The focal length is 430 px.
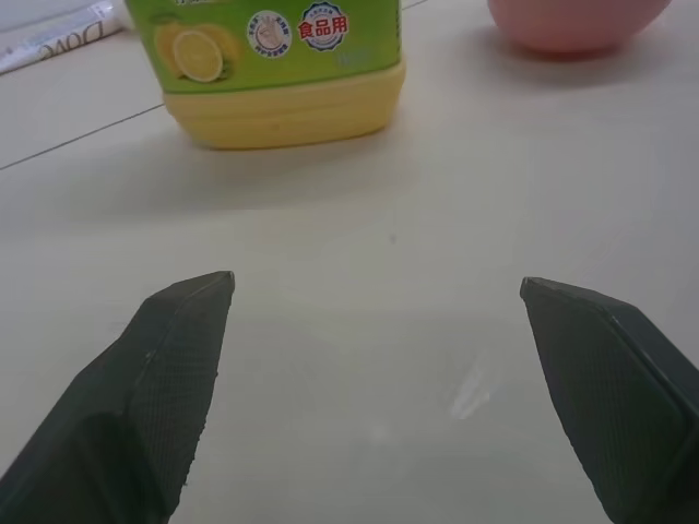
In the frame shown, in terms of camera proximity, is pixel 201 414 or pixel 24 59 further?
pixel 24 59

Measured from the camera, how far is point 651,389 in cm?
6.0

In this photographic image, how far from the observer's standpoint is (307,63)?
0.207m

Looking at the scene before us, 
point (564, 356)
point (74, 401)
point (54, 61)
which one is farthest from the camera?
point (54, 61)

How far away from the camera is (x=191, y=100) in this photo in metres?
0.225

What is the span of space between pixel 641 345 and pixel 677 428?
0.012 m

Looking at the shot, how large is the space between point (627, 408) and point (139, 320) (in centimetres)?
7.8

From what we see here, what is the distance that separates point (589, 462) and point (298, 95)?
19.5 centimetres

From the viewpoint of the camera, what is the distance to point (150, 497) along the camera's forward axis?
0.062m

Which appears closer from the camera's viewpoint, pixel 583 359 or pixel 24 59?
pixel 583 359

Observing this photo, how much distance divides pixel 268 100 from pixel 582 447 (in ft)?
0.658

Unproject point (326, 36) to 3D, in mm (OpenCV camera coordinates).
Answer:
(-11, -106, 200)

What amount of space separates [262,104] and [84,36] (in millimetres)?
366

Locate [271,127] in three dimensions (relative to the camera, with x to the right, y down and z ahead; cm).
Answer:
(-4.1, -7.2, 22.8)

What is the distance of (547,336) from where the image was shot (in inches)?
3.56

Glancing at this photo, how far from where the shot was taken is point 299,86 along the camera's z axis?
0.212m

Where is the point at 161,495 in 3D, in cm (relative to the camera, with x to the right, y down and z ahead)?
(-2.8, 3.4, 6.3)

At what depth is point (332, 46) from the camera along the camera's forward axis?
0.202 metres

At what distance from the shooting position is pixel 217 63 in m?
0.210

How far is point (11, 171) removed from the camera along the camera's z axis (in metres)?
0.263

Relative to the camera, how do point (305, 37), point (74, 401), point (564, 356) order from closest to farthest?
1. point (74, 401)
2. point (564, 356)
3. point (305, 37)

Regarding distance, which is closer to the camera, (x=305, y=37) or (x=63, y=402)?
(x=63, y=402)

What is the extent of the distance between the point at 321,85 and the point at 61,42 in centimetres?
39.3
